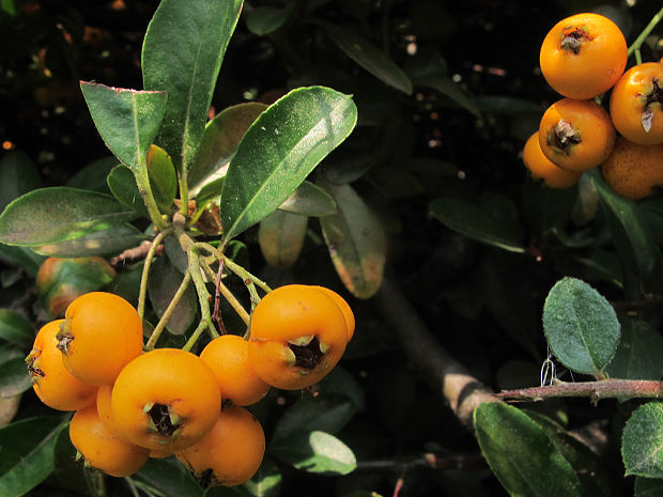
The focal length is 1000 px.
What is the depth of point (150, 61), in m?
0.08
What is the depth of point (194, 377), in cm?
6.7
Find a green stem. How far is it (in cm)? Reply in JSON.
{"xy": [147, 270], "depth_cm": 7.6}
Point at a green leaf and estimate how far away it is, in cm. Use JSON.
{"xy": [282, 153], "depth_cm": 7.9}
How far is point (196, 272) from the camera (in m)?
0.07
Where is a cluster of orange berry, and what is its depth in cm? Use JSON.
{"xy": [183, 381], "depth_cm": 6.6}
